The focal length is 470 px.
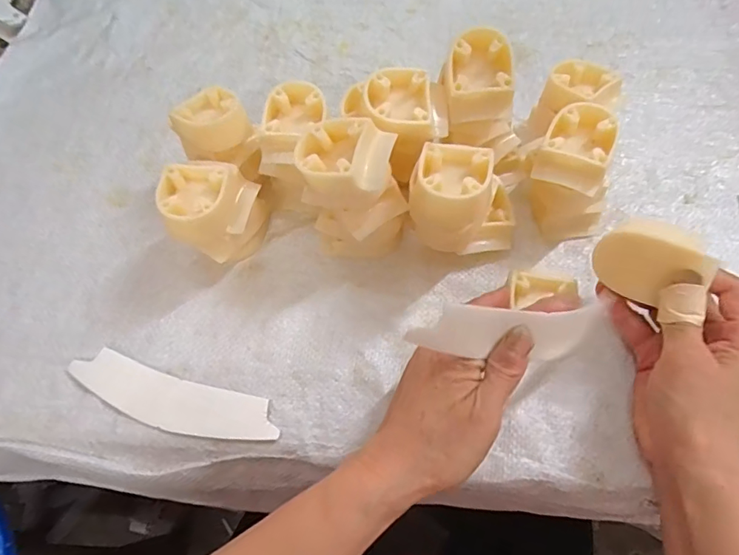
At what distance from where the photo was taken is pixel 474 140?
0.366m

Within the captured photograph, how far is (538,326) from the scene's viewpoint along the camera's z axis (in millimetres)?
253

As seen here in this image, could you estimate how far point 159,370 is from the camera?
33.4 cm

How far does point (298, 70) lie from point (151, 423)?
0.360 m

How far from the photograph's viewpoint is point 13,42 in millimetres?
527

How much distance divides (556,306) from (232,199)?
0.738 ft

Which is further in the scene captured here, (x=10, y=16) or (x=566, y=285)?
(x=10, y=16)

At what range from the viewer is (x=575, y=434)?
0.300m

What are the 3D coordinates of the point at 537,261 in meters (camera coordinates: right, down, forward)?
(0.130, -0.012, 0.361)

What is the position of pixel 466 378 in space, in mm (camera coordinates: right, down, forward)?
(52, 54, 249)

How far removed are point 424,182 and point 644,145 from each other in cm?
25.0

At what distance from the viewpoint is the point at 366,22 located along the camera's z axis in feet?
1.707

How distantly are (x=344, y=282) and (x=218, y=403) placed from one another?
0.125 m

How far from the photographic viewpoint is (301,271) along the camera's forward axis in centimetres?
37.0

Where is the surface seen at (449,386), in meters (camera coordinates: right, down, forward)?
(0.042, 0.058, 0.247)

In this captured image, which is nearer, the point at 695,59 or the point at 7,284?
the point at 7,284

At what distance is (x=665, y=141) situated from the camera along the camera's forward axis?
41.0 centimetres

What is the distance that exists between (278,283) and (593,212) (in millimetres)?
252

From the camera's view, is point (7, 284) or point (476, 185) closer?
point (476, 185)

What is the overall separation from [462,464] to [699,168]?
33.7 centimetres

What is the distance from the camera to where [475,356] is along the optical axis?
0.831 feet

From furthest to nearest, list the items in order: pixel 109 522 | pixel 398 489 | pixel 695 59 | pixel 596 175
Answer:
pixel 109 522 → pixel 695 59 → pixel 596 175 → pixel 398 489

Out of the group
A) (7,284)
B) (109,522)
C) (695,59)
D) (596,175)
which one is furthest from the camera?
(109,522)
